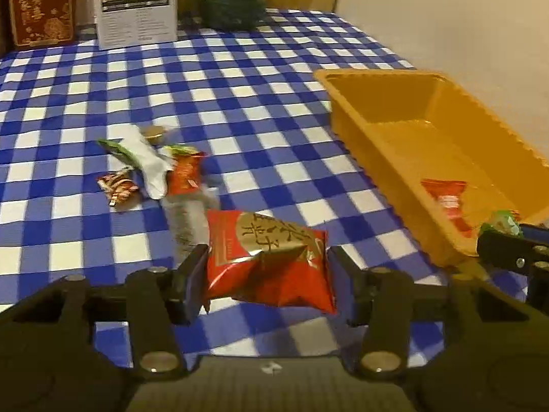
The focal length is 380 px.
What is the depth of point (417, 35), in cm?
62.1
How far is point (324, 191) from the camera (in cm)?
35.8
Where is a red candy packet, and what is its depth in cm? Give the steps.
Position in the image: (264, 260)
Edges: (210, 253), (325, 267)
Apparent size = √((325 − 210)² + (267 − 253)²) = 116 px
Actual size ≈ 4.3 cm
Distance from the camera = focal length × actual size ÷ apparent size = 380 × 4.3 ÷ 116 = 14.1 cm
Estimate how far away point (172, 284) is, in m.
0.101
